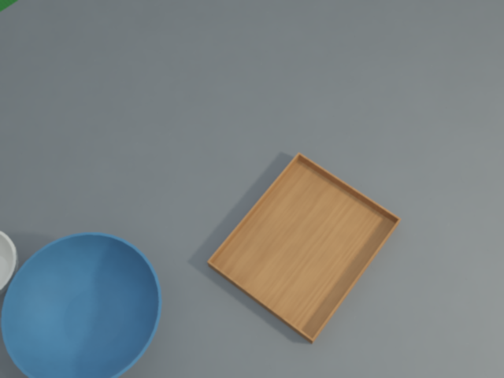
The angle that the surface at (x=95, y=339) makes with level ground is 0°.
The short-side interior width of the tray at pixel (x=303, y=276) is 139 millimetres.
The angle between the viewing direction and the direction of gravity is 25°.
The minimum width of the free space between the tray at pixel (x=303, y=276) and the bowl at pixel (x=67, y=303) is 63 millimetres.
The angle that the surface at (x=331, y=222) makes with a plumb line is 90°.
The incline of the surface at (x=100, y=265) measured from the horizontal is 42°.
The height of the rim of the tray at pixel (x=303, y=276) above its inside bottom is 15 millimetres.
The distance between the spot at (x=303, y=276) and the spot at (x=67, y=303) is 263 millimetres.
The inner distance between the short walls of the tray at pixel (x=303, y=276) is 169 millimetres.
